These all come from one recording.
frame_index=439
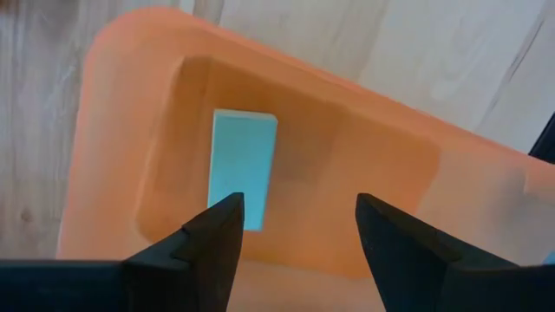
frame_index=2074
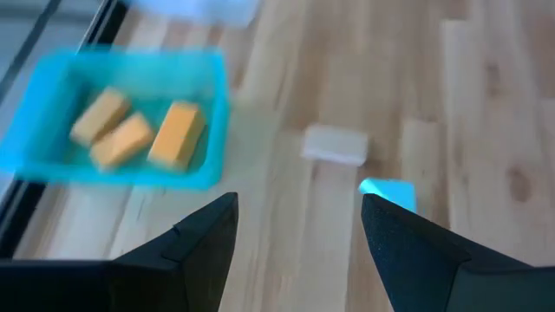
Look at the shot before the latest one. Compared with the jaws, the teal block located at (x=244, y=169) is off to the left.
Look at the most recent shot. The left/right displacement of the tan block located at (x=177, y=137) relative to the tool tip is 10.9 centimetres to the left.
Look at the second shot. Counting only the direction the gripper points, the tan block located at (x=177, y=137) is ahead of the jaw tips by 16.4 centimetres.
